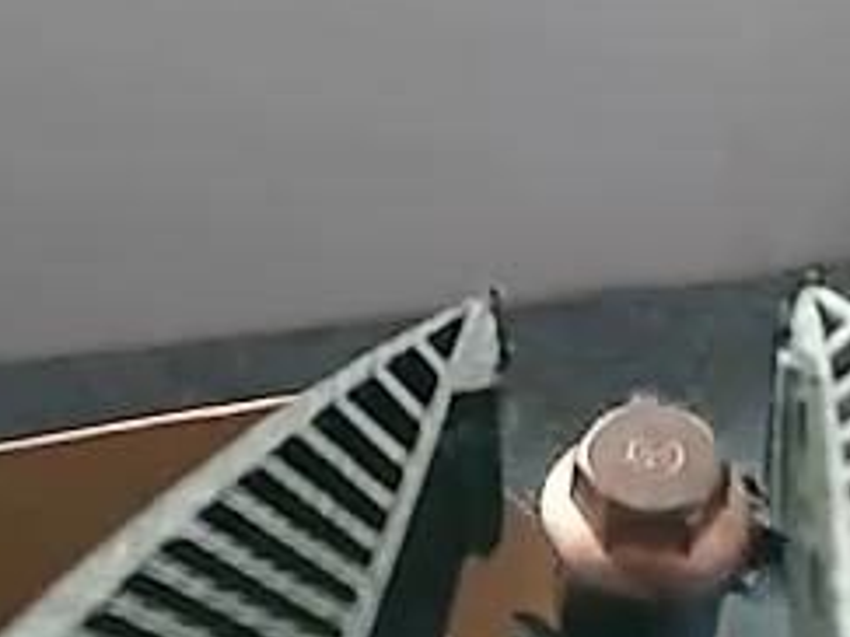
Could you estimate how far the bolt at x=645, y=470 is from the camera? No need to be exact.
About 16 cm
